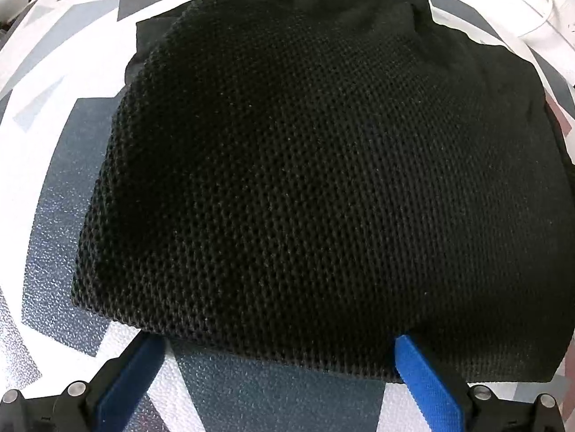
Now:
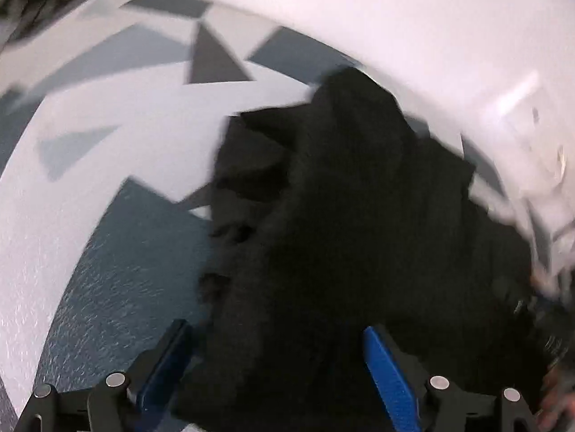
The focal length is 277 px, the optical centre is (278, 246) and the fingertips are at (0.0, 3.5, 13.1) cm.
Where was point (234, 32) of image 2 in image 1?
out of view
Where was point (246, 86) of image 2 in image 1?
[168, 0]
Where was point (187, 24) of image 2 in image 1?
out of view
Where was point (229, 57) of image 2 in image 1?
out of view
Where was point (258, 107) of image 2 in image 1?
[173, 7]
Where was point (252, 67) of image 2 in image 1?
out of view
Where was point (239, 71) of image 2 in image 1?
out of view
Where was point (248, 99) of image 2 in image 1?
[168, 7]
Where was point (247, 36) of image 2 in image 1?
out of view
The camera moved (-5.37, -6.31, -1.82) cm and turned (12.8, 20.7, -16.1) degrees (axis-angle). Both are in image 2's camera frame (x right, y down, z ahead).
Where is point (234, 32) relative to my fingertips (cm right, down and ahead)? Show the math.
Match in image 1: out of view, so can't triangulate
Depth by eye ≈ 15.8 cm
Right of the camera ≈ -3.3 cm
Down from the camera ≈ -16.0 cm
From the fingertips = (right, down, depth) − fingertips = (-3.3, -16.0, 15.8) − (0.0, 3.5, 13.1) = (-3.3, -19.5, 2.7) cm
Between the fingers? no
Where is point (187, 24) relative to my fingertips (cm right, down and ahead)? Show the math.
Match in image 1: out of view, so can't triangulate
Depth by eye ≈ 14.1 cm
Right of the camera ≈ -6.5 cm
Down from the camera ≈ -15.8 cm
From the fingertips = (right, down, depth) − fingertips = (-6.5, -15.8, 14.1) − (0.0, 3.5, 13.1) = (-6.5, -19.3, 1.0) cm
Between the fingers? no
